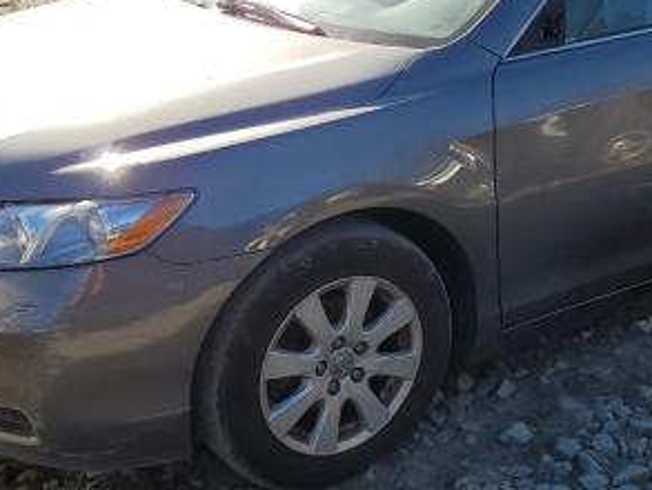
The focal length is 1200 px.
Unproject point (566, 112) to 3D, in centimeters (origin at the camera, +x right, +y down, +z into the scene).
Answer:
(69, -38, 337)

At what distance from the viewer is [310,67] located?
3.22 m

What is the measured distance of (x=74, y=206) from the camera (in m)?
2.79

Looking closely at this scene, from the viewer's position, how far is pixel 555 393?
3708 mm

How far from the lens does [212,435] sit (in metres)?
3.02

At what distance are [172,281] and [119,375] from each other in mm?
250

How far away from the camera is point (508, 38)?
10.9ft

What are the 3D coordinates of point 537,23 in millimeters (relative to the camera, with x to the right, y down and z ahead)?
(603, -633, 3374)

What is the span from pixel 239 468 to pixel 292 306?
0.45 m

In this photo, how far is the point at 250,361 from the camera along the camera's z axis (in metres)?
2.96

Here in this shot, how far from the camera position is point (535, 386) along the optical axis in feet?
12.3

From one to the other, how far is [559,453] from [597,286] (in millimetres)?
570

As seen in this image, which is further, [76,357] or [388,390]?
[388,390]

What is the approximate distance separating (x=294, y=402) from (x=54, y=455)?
0.60 m

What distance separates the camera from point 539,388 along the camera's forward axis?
147 inches

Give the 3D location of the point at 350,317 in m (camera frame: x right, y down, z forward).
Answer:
(0.07, 0.19, 3.12)

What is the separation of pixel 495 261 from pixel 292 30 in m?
0.91

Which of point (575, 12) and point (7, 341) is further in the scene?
point (575, 12)

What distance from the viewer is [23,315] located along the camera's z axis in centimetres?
275

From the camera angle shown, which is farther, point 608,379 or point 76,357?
point 608,379

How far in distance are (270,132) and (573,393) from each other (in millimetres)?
1393
